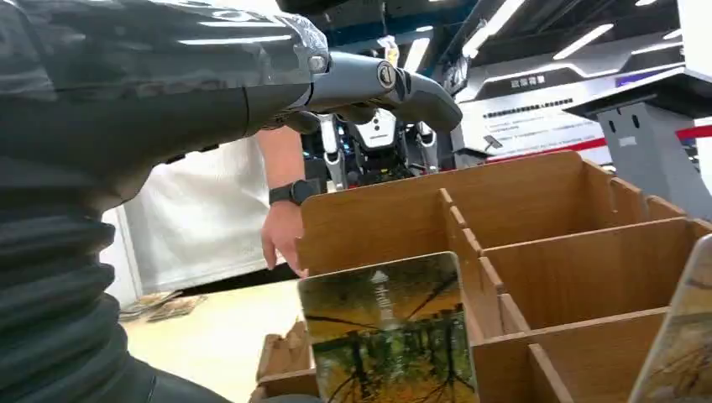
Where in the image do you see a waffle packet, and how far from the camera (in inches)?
I can't answer that: there isn't a waffle packet in the photo.
